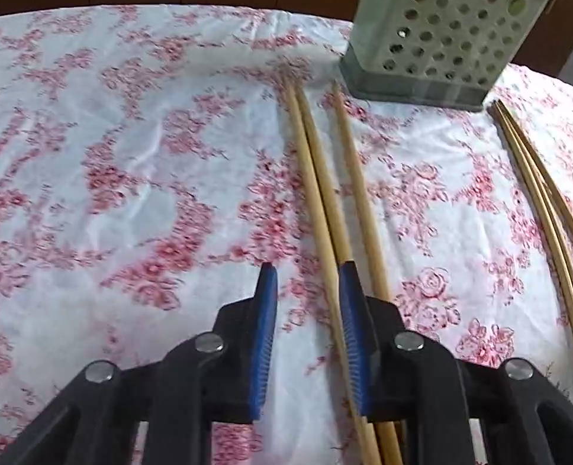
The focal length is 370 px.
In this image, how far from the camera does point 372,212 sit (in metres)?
0.18

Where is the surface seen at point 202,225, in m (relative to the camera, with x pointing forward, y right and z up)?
(0.169, -0.040, 0.003)

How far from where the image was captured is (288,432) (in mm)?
125

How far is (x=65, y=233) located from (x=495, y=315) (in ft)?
0.71

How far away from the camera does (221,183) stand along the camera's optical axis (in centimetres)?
18.4

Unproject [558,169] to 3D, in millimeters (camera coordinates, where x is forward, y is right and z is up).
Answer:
(247, 235, 47)

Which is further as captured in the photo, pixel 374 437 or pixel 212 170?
pixel 212 170

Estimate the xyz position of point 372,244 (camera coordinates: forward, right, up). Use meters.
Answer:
(0.174, 0.041, -0.006)

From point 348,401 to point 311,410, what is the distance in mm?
15

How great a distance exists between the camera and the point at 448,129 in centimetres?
24.5

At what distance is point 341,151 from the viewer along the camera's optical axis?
0.21 m

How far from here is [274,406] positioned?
13.0cm

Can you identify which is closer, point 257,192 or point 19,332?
point 19,332

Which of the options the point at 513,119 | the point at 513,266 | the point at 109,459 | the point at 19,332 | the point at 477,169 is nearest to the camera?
the point at 109,459

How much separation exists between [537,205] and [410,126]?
11.0cm

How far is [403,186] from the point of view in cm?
20.3

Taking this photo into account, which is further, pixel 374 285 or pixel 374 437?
pixel 374 285

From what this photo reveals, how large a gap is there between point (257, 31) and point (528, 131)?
263mm

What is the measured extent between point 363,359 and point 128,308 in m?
0.10

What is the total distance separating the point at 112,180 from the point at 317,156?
11.3cm

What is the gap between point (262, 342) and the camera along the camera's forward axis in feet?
0.29

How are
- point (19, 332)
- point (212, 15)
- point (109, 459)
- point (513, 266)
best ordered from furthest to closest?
point (212, 15)
point (513, 266)
point (19, 332)
point (109, 459)

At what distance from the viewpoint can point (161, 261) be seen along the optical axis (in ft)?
0.51
